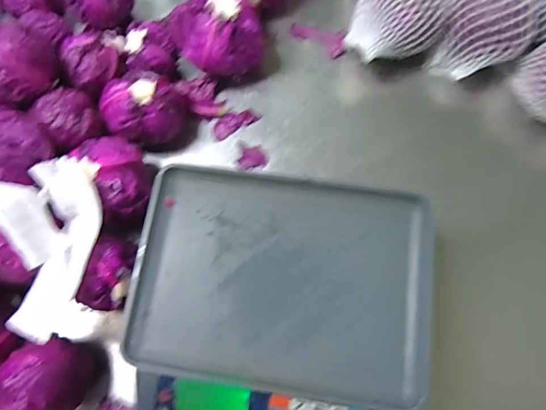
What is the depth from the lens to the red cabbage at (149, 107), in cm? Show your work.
Opposite edges: (99, 111), (189, 112)
Physical span across the view ≈ 13.8 cm
Span in the image = √((189 − 99)² + (112 − 111)²) = 90 px
Focal length ≈ 410 px
Depth = focal length × physical span ÷ span in the image = 410 × 13.8 ÷ 90 = 62.9 cm
